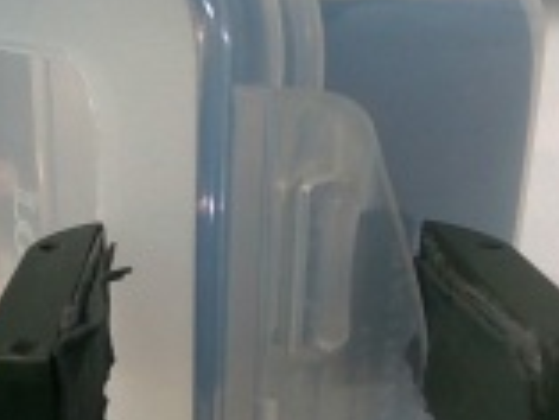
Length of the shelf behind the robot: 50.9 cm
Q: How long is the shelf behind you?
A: The shelf behind me is 50.9 cm long.
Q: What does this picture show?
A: It shows a close-up of translucent and bluish plastic-looking items, with a dark gripper finger on either side.
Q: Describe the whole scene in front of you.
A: My two dark gripper fingers reach in from the left and right edges of a close, slightly blurry view. Between them is a translucent piece with a rounded corner and a raised, elongated shape on it. Behind it are blue surfaces on the right, a glossy bluish edge running down the middle, and a pale whitish area on the left.
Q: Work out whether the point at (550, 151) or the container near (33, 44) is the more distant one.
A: The point at (550, 151)
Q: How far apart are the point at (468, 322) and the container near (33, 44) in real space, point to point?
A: 99 mm
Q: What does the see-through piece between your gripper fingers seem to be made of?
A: Clear plastic
